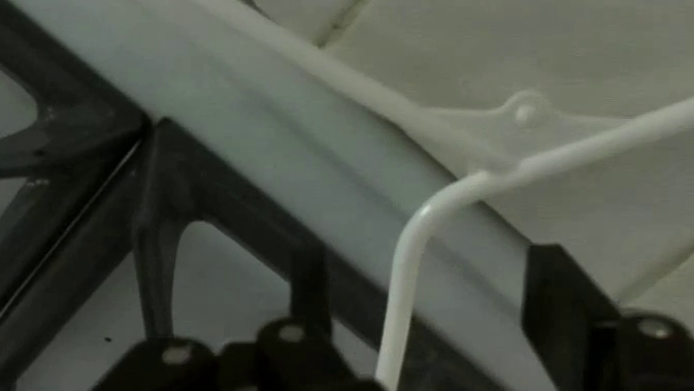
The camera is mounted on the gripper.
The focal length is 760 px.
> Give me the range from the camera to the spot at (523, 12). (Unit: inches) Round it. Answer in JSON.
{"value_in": 7}
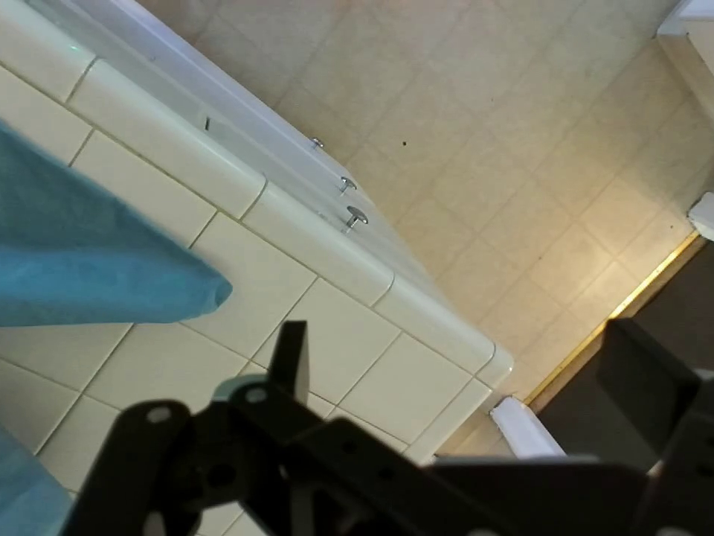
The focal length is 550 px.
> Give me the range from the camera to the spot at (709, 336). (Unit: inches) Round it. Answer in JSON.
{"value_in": 62}
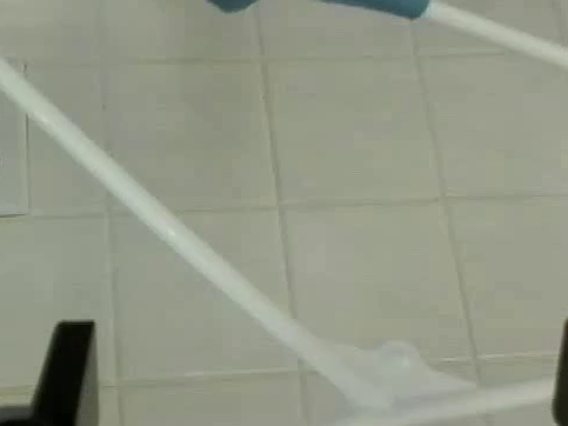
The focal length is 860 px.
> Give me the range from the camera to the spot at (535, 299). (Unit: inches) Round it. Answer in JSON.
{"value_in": 24}
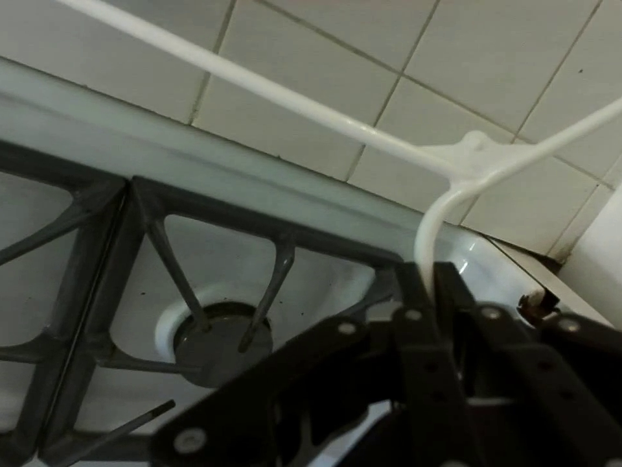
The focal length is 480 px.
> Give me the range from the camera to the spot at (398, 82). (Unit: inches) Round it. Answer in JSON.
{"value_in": 12}
